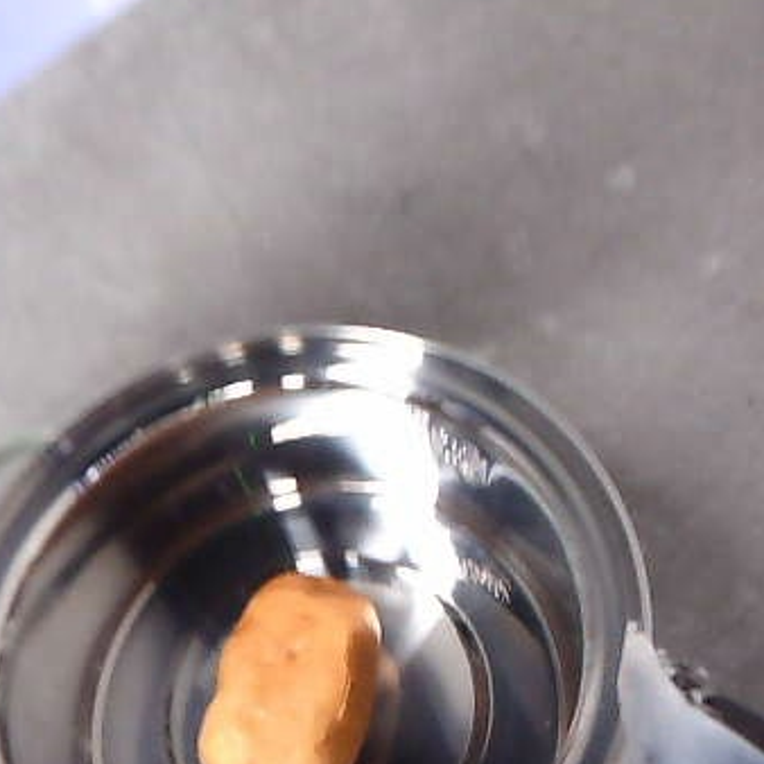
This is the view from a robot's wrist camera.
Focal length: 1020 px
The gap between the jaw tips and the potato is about 23 centimetres.
